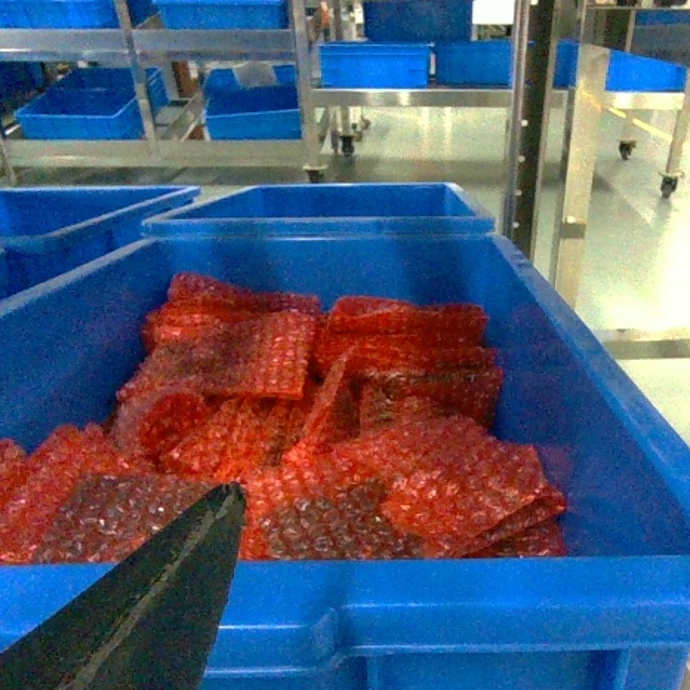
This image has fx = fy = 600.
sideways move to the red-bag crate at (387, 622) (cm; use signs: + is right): -1.8
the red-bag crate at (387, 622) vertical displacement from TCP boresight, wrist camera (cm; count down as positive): 5.2
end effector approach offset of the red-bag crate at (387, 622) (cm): 1.4
